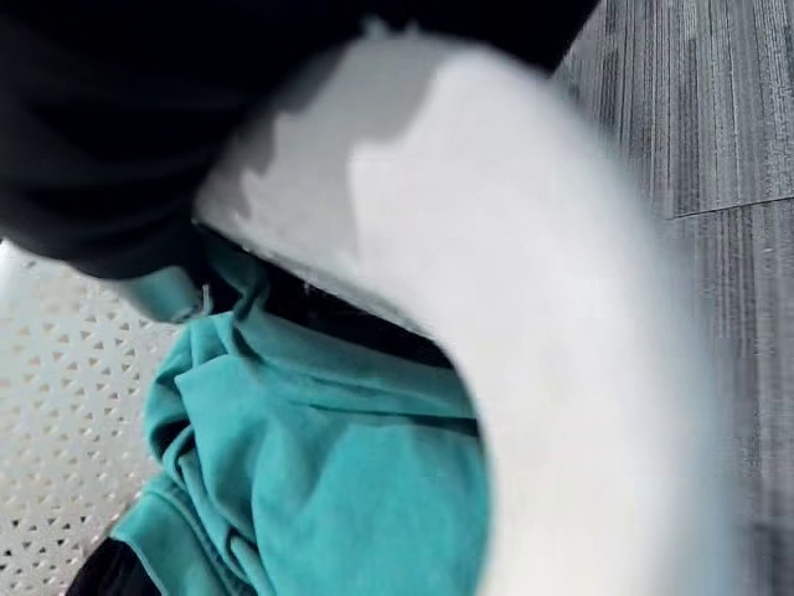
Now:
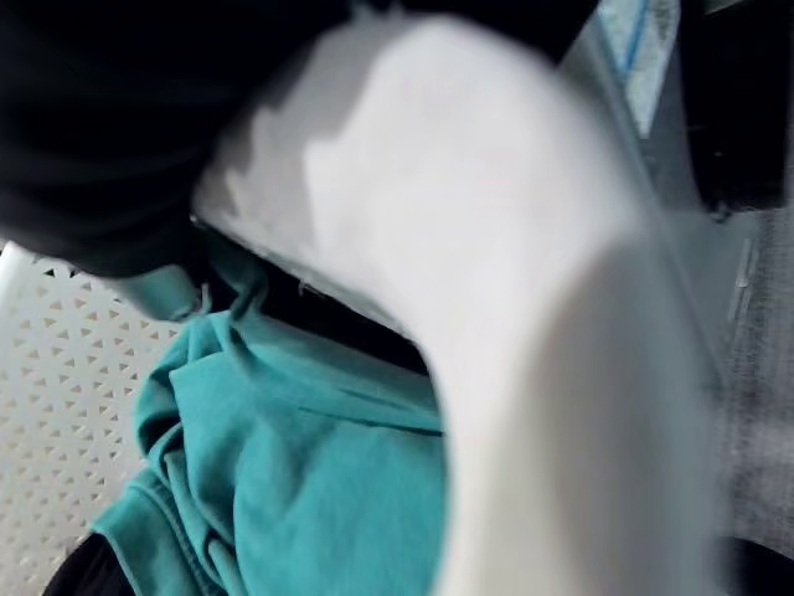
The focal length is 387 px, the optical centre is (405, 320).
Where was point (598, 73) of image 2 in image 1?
out of view
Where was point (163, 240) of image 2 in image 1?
on the gripper
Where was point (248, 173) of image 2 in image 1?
moved
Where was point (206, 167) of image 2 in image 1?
on the gripper
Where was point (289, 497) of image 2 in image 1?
on the gripper
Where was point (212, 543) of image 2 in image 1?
on the gripper
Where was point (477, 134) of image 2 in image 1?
out of view
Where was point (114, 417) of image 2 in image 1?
on the gripper
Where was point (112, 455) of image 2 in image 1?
on the gripper
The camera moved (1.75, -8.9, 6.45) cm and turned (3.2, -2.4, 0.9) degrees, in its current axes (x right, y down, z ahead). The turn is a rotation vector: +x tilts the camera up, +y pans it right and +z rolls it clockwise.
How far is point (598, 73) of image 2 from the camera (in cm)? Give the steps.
In image 1: out of view, so can't triangulate
Depth ≈ 5.9 cm
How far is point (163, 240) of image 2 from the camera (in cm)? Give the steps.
In image 1: it moves with the camera, so can't triangulate
Depth ≈ 5.5 cm
